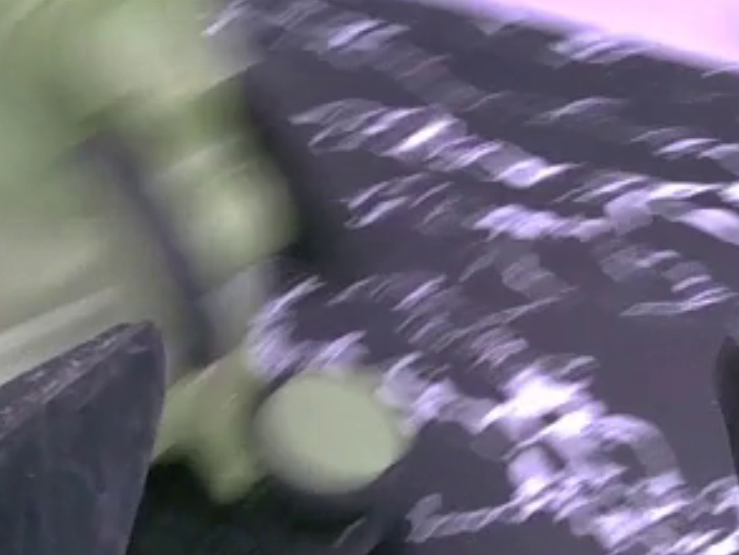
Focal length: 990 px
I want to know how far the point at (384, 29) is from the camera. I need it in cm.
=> 53.9 centimetres
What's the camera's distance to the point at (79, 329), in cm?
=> 25.5 centimetres
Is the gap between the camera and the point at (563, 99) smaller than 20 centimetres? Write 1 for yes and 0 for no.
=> 0
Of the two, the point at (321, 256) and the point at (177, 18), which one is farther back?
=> the point at (321, 256)
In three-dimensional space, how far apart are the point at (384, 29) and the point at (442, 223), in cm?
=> 14.6 centimetres
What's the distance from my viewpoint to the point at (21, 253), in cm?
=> 23.7 centimetres
